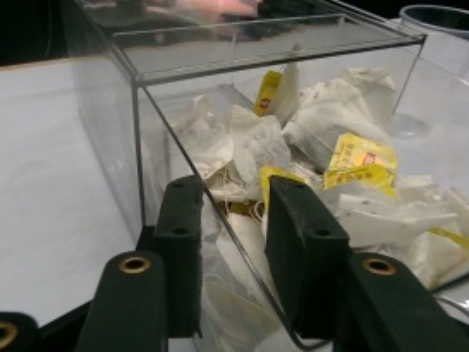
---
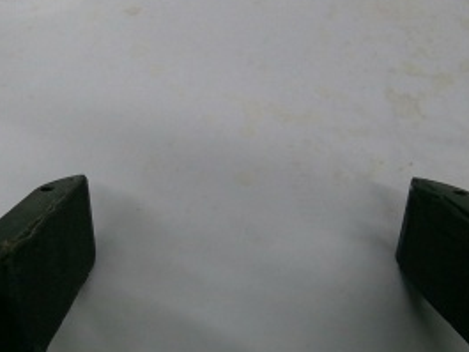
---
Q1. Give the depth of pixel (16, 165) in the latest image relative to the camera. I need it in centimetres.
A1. 11.2 centimetres

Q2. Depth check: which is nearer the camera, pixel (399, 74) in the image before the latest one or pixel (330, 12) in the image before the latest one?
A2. Pixel (399, 74) in the image before the latest one

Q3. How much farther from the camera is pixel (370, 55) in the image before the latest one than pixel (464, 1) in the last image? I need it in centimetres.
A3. 4.1 centimetres

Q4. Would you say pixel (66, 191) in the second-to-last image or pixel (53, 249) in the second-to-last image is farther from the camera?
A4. Pixel (66, 191) in the second-to-last image

